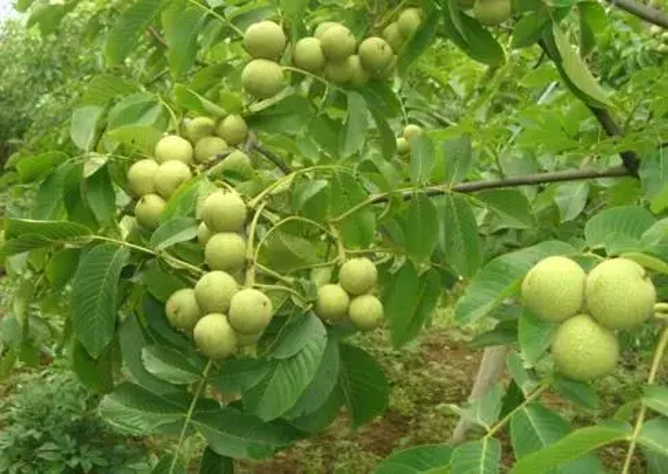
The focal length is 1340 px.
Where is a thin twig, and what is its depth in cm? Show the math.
Position in the image: (494, 185)
Opposite edges: (335, 218), (626, 169)
Size in pixels = sqrt((626 - 335)^2 + (218 - 169)^2) = 295 px
Actual size ≈ 30.0 cm
Depth = focal length * actual size / size in pixels = 1340 * 30.0 / 295 = 136.3 cm
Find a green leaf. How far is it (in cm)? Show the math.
Position in the image: (502, 280)
Opposite edges: (454, 314), (560, 241)
Size in pixels = sqrt((560 - 454)^2 + (314 - 241)^2) = 129 px
Actual size ≈ 8.7 cm
Depth = focal length * actual size / size in pixels = 1340 * 8.7 / 129 = 90.4 cm
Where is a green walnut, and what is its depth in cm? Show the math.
Position in the image: (619, 293)
Opposite edges: (589, 274), (650, 315)
Size in pixels = sqrt((650 - 589)^2 + (315 - 274)^2) = 73 px
Actual size ≈ 4.6 cm
Depth = focal length * actual size / size in pixels = 1340 * 4.6 / 73 = 84.4 cm
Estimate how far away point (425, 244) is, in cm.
128.8
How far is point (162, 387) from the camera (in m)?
1.158
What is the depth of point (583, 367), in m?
0.841
